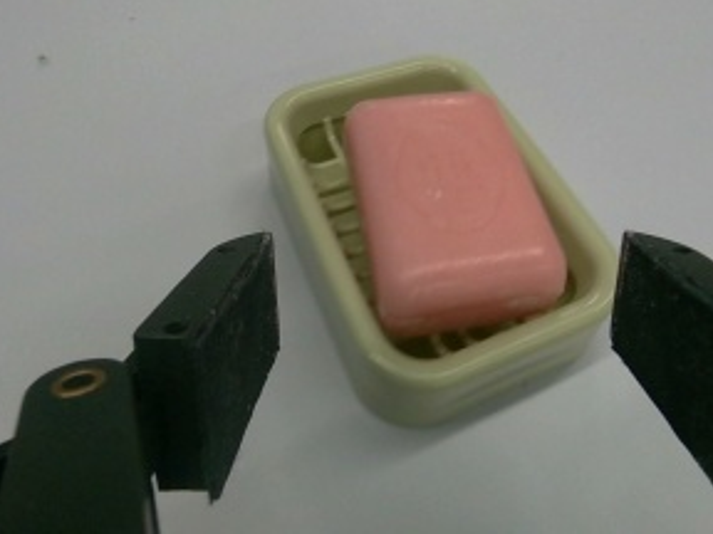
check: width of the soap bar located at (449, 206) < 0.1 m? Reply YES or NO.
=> YES
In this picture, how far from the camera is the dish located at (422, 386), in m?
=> 0.141 m
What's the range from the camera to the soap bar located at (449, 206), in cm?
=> 15.4 cm
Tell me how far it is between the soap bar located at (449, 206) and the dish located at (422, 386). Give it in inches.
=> 2.0 in
